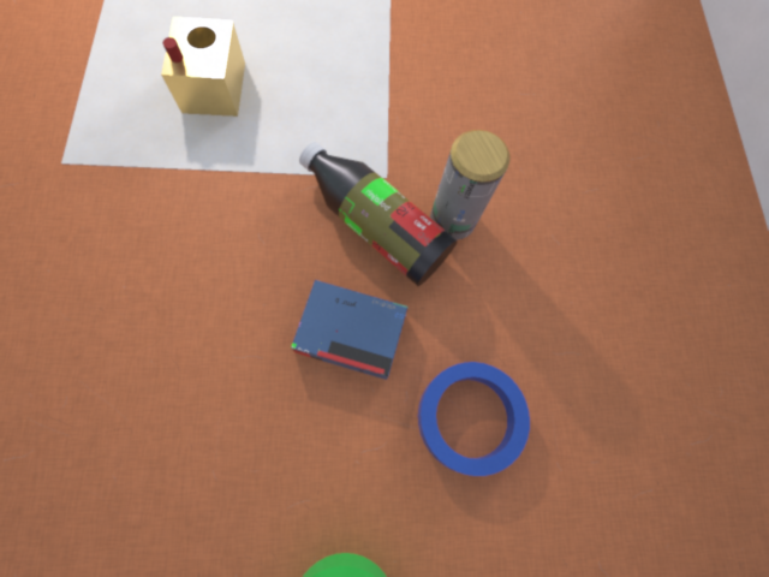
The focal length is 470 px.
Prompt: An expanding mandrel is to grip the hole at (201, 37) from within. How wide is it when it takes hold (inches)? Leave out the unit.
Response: 1.3

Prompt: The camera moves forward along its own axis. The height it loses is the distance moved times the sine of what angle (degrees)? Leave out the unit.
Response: 72

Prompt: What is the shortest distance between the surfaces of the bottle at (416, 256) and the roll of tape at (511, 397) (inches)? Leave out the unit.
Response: 3.5

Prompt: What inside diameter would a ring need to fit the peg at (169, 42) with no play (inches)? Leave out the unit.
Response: 0.6

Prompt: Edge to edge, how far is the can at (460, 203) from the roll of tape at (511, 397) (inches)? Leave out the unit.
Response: 5.5

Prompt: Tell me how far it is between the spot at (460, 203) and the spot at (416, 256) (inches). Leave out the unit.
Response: 2.6

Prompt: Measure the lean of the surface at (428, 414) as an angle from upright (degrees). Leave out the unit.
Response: 89

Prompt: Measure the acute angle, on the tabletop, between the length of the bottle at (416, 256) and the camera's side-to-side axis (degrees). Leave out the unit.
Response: 43

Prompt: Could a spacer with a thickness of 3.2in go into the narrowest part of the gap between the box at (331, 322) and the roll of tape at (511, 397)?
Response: no

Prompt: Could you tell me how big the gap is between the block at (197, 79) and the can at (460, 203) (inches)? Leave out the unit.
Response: 10.2

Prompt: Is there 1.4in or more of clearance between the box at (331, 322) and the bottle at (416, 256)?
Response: no

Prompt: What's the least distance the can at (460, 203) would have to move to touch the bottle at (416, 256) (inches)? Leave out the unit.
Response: 0.3

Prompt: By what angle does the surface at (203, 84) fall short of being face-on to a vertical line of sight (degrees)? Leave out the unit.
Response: 90

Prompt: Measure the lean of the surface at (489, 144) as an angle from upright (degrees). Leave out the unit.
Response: 90

